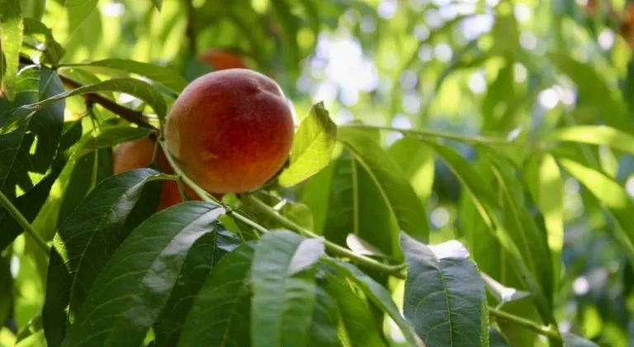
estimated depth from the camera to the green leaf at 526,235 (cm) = 71.7
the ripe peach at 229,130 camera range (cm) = 60.5
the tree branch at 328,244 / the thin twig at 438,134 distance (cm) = 17.6
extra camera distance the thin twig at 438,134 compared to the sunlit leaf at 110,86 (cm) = 14.6
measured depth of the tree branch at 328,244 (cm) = 56.9
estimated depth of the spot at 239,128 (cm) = 60.6
